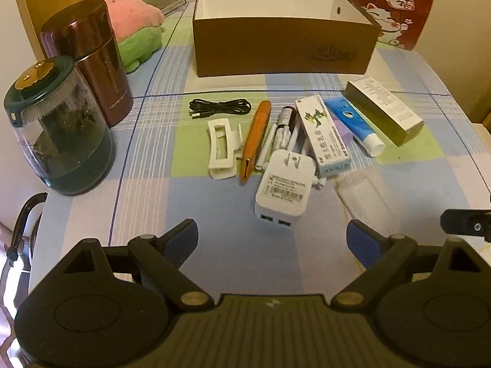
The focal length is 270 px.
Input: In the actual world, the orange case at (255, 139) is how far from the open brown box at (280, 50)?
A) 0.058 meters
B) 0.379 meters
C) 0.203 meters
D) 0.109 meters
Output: C
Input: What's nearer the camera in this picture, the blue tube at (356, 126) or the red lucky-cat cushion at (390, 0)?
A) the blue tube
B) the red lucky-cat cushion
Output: A
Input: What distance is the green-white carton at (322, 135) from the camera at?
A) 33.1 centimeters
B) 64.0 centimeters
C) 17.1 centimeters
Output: A
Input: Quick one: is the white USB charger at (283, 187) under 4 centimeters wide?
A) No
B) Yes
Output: A
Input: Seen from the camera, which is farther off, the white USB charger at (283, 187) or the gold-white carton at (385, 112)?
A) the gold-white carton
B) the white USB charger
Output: A
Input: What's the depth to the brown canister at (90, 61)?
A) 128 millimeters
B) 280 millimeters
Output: B
